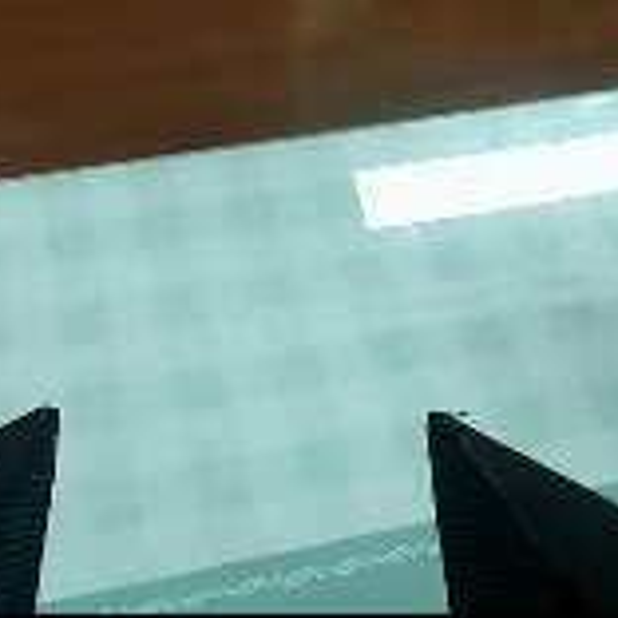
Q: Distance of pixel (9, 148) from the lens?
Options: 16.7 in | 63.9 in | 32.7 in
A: 32.7 in
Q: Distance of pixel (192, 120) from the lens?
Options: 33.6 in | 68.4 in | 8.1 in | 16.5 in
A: 33.6 in
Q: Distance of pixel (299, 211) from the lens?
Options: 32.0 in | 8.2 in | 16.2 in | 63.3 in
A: 32.0 in
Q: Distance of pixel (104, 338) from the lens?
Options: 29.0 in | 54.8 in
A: 29.0 in
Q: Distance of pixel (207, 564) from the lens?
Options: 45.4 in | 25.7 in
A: 25.7 in
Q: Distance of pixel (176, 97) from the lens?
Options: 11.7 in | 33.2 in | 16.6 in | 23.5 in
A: 33.2 in
